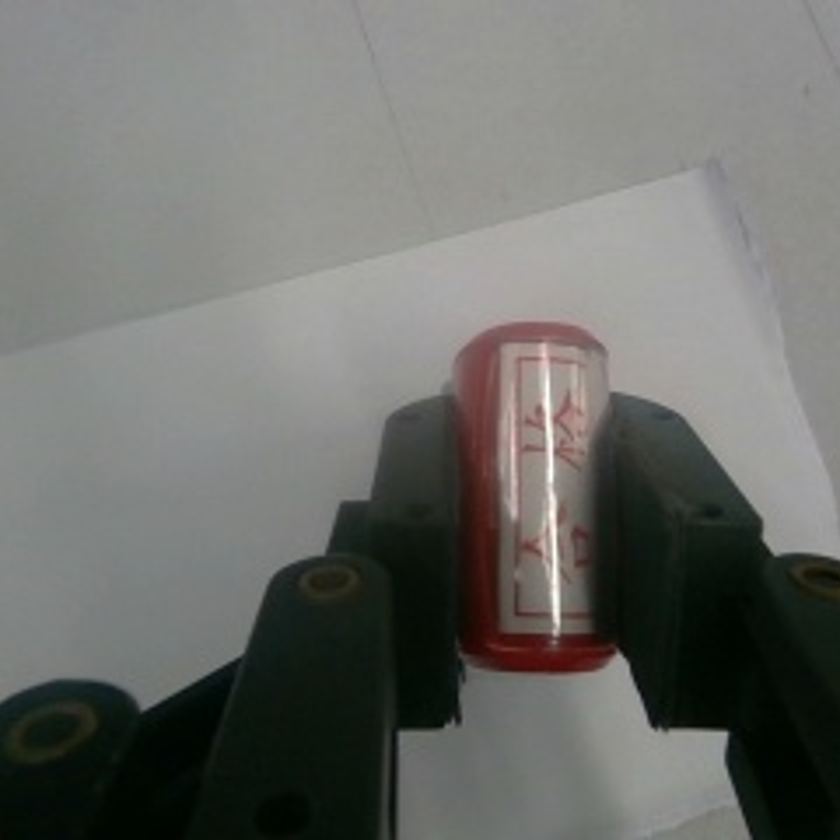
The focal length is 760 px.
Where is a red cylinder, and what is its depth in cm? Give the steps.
Pixel: (530, 365)
Opposite edges: (530, 323), (539, 669)
Size in the image = √((539 - 530)² + (669 - 323)²) = 346 px
Actual size ≈ 4.1 cm
Distance = focal length × actual size / size in the image = 760 × 4.1 / 346 = 9.0 cm
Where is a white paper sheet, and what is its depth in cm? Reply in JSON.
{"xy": [145, 453], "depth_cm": 13.3}
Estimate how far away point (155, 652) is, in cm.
12.5
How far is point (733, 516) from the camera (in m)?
0.07
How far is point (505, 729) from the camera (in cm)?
12.4
